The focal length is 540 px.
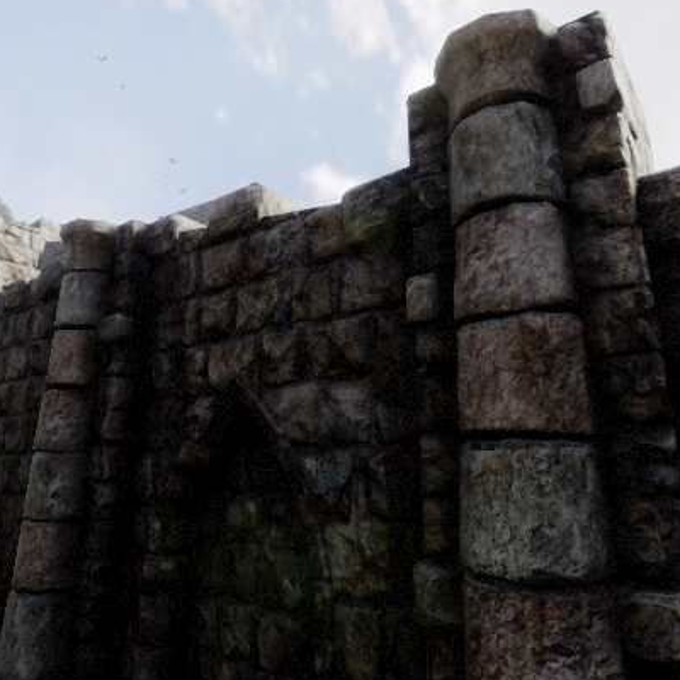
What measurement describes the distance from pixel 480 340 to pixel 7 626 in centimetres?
499

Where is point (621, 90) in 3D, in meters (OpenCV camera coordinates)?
(1.53, -1.36, 2.87)

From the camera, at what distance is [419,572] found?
3.05m

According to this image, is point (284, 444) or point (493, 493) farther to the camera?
point (284, 444)

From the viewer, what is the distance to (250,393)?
176 inches

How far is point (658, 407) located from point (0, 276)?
1036 cm

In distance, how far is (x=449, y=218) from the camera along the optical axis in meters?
3.35

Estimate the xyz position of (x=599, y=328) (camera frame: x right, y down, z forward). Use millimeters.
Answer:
(1302, -64, 2717)

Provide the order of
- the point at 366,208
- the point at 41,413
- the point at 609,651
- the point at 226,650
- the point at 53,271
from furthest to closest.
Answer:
the point at 53,271 → the point at 41,413 → the point at 226,650 → the point at 366,208 → the point at 609,651

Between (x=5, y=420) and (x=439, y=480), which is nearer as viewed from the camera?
(x=439, y=480)

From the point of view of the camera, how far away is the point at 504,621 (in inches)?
96.6

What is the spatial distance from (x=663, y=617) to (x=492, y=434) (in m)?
0.99

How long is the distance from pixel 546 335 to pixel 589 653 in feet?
4.45

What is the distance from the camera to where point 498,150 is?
292 cm

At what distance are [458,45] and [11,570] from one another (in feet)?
23.0

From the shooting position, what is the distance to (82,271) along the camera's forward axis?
5750 mm

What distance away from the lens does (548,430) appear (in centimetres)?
252

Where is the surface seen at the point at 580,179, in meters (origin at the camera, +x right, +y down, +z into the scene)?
(1.31, -0.88, 2.89)

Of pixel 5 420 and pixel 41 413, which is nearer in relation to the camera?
pixel 41 413

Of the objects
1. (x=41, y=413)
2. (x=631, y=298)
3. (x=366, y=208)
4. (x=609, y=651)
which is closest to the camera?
(x=609, y=651)

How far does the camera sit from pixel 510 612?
8.01 feet

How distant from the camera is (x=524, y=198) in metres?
2.84

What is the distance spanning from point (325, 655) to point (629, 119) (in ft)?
12.3
